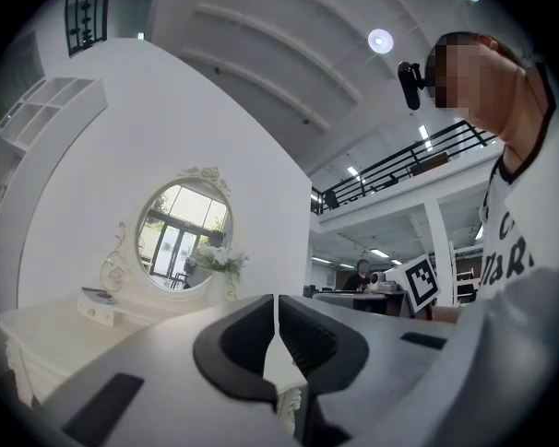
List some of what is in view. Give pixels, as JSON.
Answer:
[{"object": "table", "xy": [46, 334]}]

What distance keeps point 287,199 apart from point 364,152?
479.4 cm

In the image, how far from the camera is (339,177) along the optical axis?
5.32 m

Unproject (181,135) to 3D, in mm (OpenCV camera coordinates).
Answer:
(-592, -548, 662)

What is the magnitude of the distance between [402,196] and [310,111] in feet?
12.53

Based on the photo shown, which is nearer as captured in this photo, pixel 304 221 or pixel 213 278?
pixel 213 278

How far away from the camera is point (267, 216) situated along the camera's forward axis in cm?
89.7

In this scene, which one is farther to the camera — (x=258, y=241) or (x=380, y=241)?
(x=380, y=241)

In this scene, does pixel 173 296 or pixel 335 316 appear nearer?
pixel 335 316

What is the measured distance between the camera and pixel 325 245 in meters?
4.23

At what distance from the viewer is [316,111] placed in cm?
382.1

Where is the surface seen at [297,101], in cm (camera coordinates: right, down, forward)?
(58.3, -378.1, 354.7)

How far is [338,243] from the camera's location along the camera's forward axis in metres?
3.87

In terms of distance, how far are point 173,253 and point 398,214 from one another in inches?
116.55

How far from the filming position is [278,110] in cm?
382.7

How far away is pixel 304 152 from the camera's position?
16.520 ft

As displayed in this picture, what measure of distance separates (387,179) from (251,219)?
3.10 m

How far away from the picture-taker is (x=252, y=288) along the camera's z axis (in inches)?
27.73
